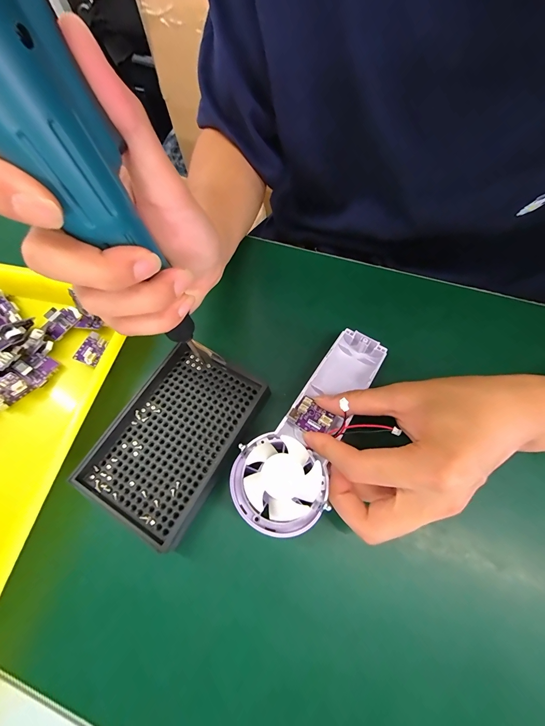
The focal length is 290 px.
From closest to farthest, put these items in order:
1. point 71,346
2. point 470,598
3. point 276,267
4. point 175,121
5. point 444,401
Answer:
point 444,401 < point 71,346 < point 276,267 < point 470,598 < point 175,121

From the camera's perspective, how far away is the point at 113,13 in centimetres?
91.2

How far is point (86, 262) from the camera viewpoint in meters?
0.124

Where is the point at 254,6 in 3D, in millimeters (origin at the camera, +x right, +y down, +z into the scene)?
(-13, -244, 197)

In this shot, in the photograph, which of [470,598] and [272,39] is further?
[470,598]

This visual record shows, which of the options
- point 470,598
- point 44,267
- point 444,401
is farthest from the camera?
point 470,598

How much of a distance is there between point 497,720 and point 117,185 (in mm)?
495

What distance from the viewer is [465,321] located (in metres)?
0.269

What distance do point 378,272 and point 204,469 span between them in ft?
0.825

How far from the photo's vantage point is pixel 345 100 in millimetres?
222

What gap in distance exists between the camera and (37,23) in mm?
89

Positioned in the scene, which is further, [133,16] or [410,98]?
[133,16]

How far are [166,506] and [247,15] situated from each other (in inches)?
13.92

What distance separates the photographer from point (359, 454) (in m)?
0.169

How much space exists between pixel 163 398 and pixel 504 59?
0.303 meters

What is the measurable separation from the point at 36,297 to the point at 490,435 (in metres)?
0.409

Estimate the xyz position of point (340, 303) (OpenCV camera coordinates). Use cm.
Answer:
(7.2, -6.3, 30.3)

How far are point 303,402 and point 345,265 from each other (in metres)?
0.172

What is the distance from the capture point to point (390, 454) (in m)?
0.162

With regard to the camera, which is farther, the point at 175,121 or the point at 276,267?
the point at 175,121

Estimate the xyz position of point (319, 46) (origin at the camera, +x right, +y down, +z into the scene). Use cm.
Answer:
(3.2, -21.6, 19.6)

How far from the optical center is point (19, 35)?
8.5 centimetres

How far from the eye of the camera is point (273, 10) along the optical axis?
0.629 ft
